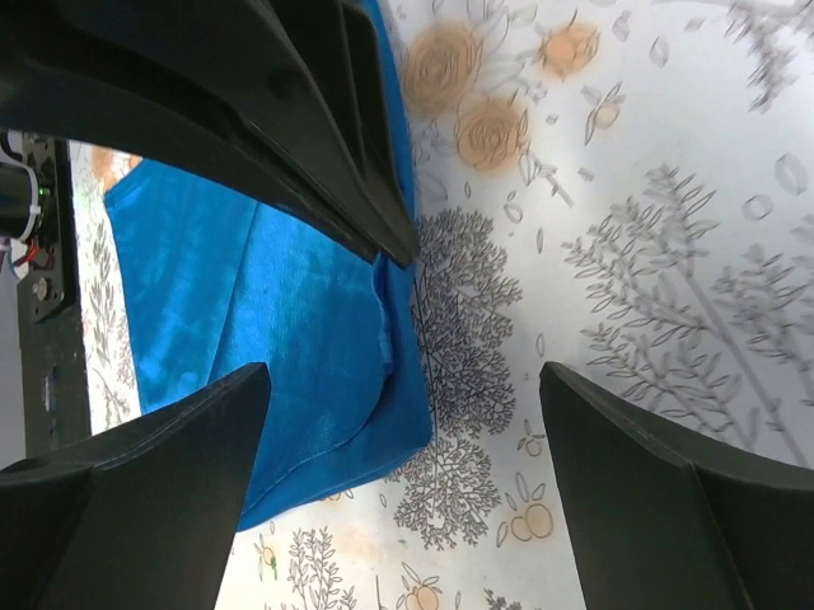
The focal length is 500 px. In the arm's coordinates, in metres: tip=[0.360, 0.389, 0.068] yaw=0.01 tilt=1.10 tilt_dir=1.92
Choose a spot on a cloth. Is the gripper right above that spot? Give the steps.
Cloth: at (233, 285)
Spot straight below the gripper: (474, 374)
Gap right in the picture ≈ -0.144 m
Gap up in the picture ≈ 0.048 m
Picture right, in the arm's axes = (cos(yaw), sin(yaw)) = (cos(0.01), sin(0.01)) = (1.000, 0.010)
Picture up, in the arm's axes = (-sin(yaw), cos(yaw)) = (-0.010, 1.000)
Move = gap right × picture right + gap up × picture up = -0.144 × (1.000, 0.010) + 0.048 × (-0.010, 1.000) = (-0.144, 0.047) m
Target = tip + move = (0.360, 0.389) + (-0.144, 0.047) = (0.216, 0.436) m
Length of the move = √((-0.144)² + 0.047²) = 0.151 m
Lined up (within 0.02 m)? 0.151 ≥ 0.02, so no
